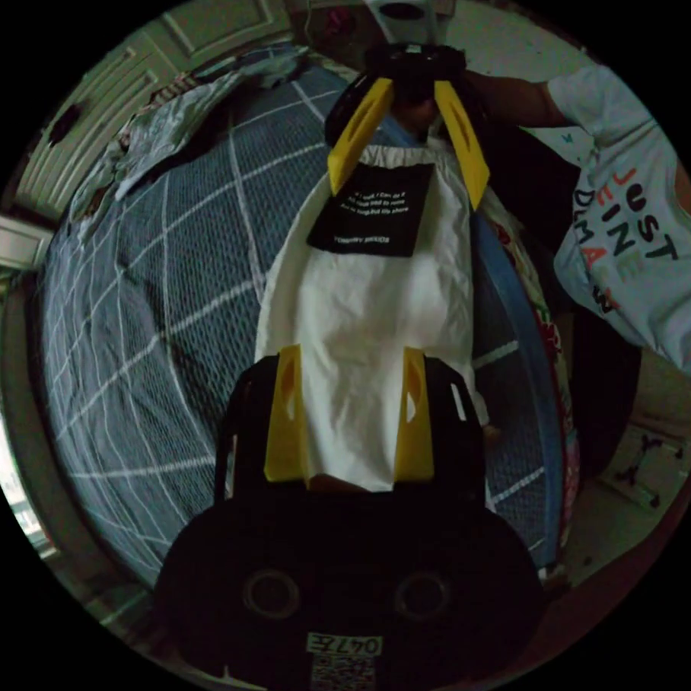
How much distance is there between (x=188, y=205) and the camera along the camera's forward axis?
0.943 feet

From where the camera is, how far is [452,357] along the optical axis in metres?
0.207

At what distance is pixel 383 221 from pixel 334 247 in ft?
0.216

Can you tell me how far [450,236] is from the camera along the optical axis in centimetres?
21.7

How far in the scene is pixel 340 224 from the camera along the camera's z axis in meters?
0.231

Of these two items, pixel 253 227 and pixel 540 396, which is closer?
pixel 540 396

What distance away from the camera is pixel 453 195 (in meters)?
0.220

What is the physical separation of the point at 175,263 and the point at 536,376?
0.571 metres

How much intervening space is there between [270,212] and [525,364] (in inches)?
15.94

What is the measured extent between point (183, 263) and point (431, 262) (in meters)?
0.371

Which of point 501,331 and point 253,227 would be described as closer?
point 501,331

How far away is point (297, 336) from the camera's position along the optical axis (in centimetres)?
23.2

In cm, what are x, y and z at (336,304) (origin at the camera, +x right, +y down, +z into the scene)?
(-0.9, -4.2, 22.0)

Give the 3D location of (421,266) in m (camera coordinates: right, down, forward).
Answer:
(0.085, -0.088, 0.222)

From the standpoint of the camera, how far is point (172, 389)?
0.272 metres

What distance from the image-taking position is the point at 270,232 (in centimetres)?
26.7

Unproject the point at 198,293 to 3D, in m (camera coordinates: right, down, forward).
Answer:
(-0.222, -0.079, 0.276)

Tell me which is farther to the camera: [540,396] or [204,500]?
[204,500]

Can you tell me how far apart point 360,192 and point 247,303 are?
0.670 feet

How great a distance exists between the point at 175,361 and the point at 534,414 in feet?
1.704

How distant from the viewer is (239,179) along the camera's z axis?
27.8cm
